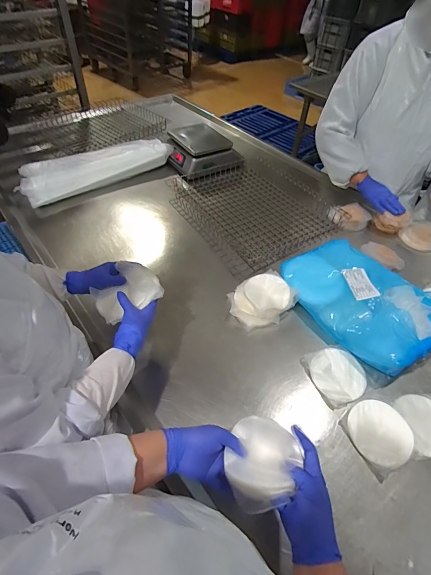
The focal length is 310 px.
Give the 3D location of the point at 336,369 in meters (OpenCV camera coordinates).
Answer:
(0.280, 0.190, 0.728)

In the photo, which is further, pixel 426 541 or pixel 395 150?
pixel 395 150

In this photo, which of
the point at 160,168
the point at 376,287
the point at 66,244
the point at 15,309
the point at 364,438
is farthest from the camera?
the point at 160,168

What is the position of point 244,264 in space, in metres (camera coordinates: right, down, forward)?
(0.088, -0.069, 0.967)

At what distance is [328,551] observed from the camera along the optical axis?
0.416 m

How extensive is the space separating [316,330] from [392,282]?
0.241m

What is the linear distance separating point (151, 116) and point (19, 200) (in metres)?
0.820

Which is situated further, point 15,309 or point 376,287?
point 376,287

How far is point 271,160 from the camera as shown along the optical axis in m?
1.320

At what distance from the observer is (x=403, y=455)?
627 mm

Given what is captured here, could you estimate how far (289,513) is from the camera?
0.441 m

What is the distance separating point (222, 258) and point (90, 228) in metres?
0.455

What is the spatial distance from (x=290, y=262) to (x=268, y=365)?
304mm

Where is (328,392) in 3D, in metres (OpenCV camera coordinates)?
(0.251, 0.233, 0.698)

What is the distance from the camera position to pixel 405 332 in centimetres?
70.2

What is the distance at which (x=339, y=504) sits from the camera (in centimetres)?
58.0

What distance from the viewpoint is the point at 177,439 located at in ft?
1.548

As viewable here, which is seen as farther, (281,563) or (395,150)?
(395,150)

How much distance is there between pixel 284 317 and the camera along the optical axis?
827mm

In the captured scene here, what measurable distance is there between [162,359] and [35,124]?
1381 mm

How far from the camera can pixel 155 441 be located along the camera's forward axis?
0.456 meters

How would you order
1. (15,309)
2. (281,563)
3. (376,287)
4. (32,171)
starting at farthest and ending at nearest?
(32,171)
(376,287)
(281,563)
(15,309)

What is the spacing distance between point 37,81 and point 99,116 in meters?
0.571
